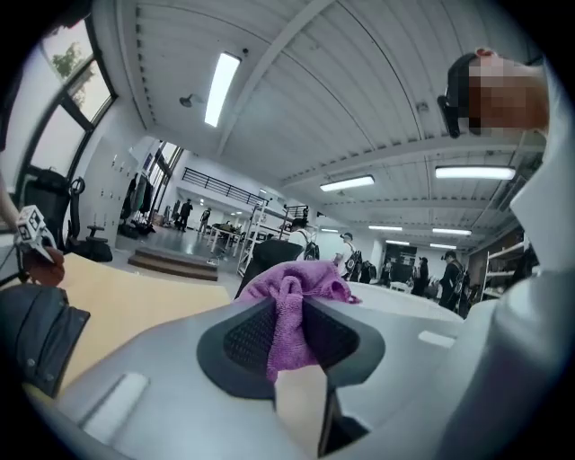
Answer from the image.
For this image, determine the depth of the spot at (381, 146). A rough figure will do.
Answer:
I'd say 163 centimeters.
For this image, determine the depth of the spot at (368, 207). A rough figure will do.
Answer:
I'd say 362 centimeters.
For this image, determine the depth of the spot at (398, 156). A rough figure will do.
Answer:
I'd say 149 centimeters.
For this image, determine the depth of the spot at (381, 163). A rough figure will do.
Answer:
I'd say 197 centimeters.
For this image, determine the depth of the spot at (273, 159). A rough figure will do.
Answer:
I'd say 290 centimeters.
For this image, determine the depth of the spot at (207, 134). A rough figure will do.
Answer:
I'd say 228 centimeters.
